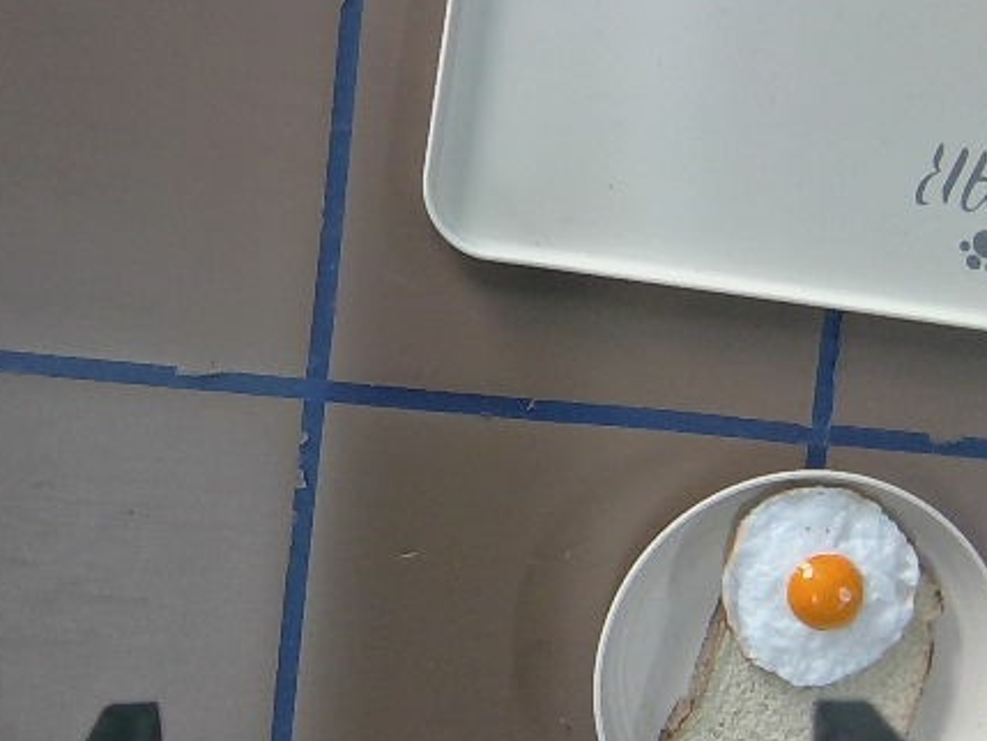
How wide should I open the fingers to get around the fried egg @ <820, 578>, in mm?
approx. 90 mm
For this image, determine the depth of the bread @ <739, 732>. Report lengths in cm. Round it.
approx. 50 cm
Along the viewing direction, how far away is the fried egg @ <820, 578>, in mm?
approx. 477 mm
